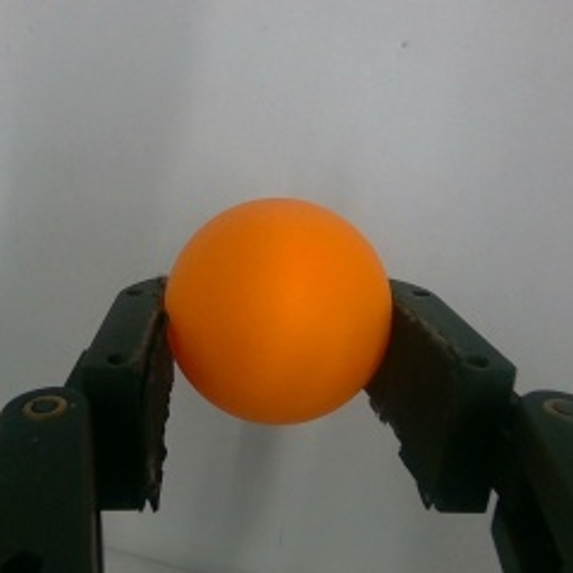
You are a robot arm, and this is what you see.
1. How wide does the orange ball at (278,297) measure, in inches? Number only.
1.4
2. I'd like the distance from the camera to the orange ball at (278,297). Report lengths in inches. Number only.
2.8
